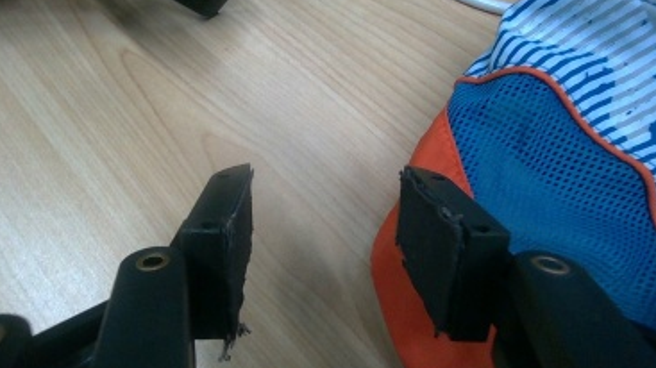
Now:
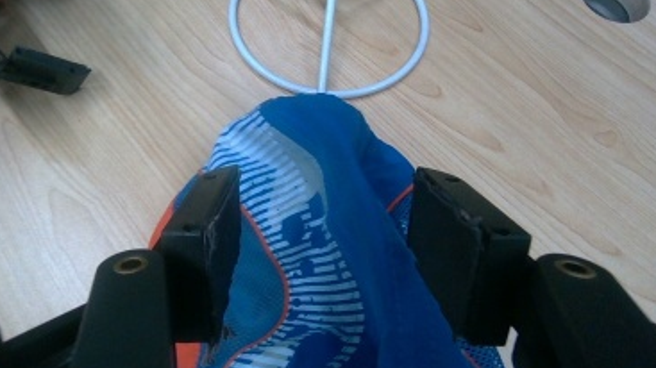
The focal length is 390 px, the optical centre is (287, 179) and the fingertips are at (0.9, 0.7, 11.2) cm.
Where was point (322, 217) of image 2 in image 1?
out of view
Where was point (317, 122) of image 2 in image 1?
out of view
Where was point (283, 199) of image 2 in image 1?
[633, 97]
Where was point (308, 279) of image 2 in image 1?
out of view
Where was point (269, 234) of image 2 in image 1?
[627, 149]
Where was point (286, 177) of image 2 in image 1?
[630, 66]
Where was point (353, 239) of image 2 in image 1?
out of view
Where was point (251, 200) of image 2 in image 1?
[584, 102]
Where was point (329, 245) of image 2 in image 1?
out of view
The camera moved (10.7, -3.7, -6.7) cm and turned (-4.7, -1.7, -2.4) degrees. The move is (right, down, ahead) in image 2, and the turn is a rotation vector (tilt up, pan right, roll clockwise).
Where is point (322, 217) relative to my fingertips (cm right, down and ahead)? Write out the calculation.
In image 1: out of view, so can't triangulate
Depth by eye ≈ 16.6 cm
Right of the camera = (x - centre x) × depth / focal length = (322 - 287) × 16.6 / 390 = 1.5 cm
Down from the camera = (y - centre y) × depth / focal length = (217 - 179) × 16.6 / 390 = 1.6 cm
Offset = (right, down, depth) - fingertips = (1.5, 1.6, 16.6) - (0.9, 0.7, 11.2) = (0.6, 0.9, 5.4) cm
Would closing now pinch that exact spot? no
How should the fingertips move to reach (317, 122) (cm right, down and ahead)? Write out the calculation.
In image 1: out of view, so can't triangulate
Depth by eye ≈ 15.7 cm
Right of the camera = (x - centre x) × depth / focal length = (317 - 287) × 15.7 / 390 = 1.2 cm
Down from the camera = (y - centre y) × depth / focal length = (122 - 179) × 15.7 / 390 = -2.3 cm
Offset = (right, down, depth) - fingertips = (1.2, -2.3, 15.7) - (0.9, 0.7, 11.2) = (0.3, -3.0, 4.5) cm
Would closing now pinch that exact spot? no
